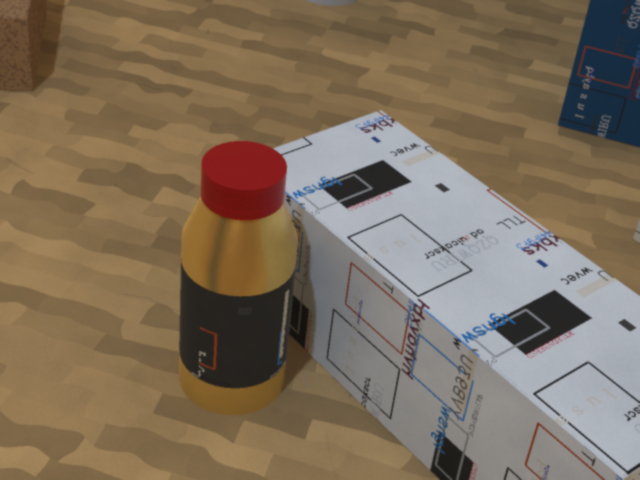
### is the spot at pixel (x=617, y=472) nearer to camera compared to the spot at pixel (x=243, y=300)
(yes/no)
yes

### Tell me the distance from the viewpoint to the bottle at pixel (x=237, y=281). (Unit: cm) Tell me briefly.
40.3 centimeters from the camera.

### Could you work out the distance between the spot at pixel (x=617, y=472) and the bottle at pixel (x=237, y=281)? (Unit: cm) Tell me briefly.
14.3 centimeters

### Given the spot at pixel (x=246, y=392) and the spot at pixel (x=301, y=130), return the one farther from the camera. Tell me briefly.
The spot at pixel (x=301, y=130), by depth.

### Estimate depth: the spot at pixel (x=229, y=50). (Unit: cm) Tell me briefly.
Roughly 67.0 centimeters from the viewpoint.

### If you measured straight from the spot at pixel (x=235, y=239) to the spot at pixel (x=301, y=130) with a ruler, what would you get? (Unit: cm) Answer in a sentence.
That's roughly 22.1 centimeters.

